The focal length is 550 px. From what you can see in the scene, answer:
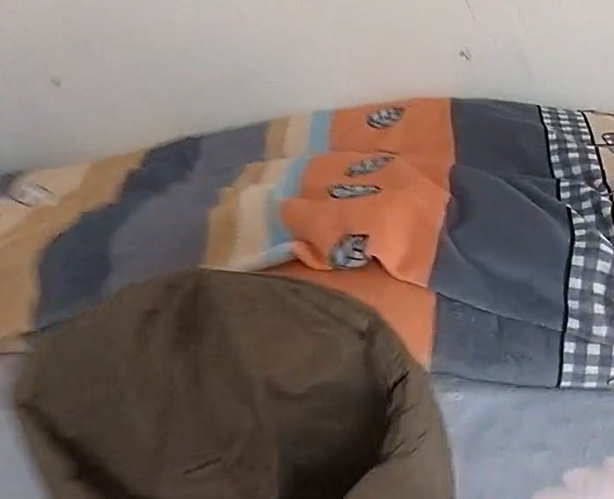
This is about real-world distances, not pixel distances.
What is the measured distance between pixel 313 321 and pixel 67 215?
55.9 centimetres

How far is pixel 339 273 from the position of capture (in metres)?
0.510

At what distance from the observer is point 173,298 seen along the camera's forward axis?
25.9 cm

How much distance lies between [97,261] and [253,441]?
15.37 inches

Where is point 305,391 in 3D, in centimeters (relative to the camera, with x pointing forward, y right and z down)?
(24.6, -0.1, 6.5)

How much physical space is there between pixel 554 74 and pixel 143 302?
2.477 ft

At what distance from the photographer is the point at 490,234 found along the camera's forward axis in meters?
0.465

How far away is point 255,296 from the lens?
0.250m

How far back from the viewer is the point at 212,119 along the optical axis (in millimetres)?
947

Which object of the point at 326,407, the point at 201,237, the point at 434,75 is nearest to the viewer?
the point at 326,407

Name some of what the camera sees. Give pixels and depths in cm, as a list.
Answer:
- white wall (186, 16): 85.3 cm

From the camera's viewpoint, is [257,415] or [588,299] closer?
[257,415]

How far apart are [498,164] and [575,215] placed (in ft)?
0.553

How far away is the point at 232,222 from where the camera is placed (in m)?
0.571

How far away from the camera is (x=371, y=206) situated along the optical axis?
500 millimetres

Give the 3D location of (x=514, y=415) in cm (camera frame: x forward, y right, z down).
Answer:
(45.0, 18.9, 13.9)

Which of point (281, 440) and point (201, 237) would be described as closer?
point (281, 440)

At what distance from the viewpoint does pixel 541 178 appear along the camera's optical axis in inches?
22.36
